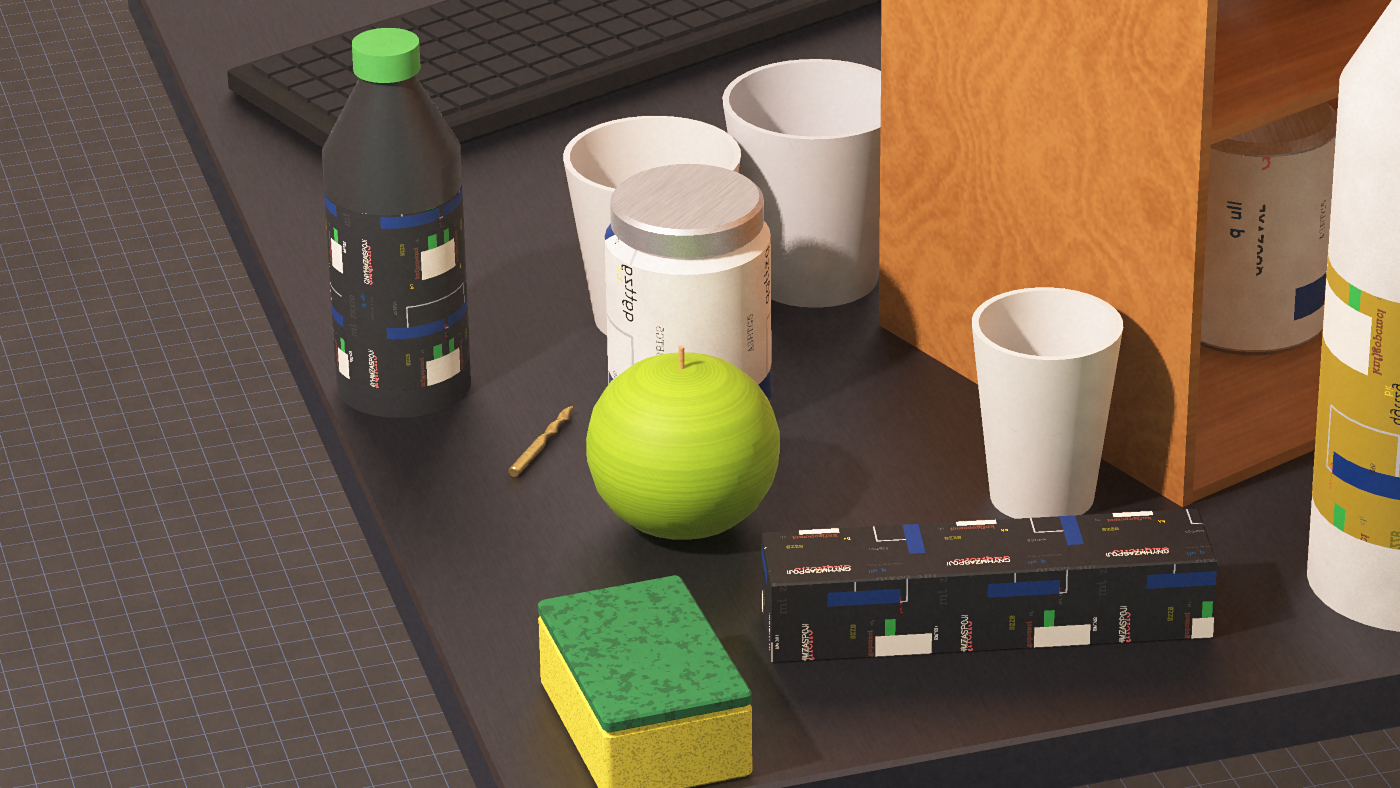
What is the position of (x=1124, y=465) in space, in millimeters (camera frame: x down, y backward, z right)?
(32, -1925, 190)

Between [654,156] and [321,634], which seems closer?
[654,156]

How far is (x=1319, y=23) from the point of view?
6.257 feet

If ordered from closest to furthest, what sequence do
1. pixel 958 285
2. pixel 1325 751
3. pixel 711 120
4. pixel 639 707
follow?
pixel 639 707 < pixel 958 285 < pixel 711 120 < pixel 1325 751

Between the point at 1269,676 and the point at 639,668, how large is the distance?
0.876 feet

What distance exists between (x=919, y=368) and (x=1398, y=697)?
12.63 inches

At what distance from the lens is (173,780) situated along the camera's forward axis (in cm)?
295.0

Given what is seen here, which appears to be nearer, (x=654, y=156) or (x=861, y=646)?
(x=861, y=646)

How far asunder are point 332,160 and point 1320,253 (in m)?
0.457

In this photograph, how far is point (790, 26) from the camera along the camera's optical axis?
2.334m

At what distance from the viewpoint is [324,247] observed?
2126 mm

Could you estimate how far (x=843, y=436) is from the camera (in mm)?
1958

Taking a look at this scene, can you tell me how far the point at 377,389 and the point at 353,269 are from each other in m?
0.061

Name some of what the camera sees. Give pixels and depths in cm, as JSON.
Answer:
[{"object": "jar", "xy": [689, 269], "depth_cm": 190.9}, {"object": "cup", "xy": [1045, 396], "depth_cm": 185.0}]

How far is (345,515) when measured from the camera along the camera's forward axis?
3251mm

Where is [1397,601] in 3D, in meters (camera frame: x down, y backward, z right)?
(0.087, -1.803, 0.292)

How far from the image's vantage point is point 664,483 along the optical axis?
1.837m

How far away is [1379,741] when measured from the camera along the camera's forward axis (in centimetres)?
297.2
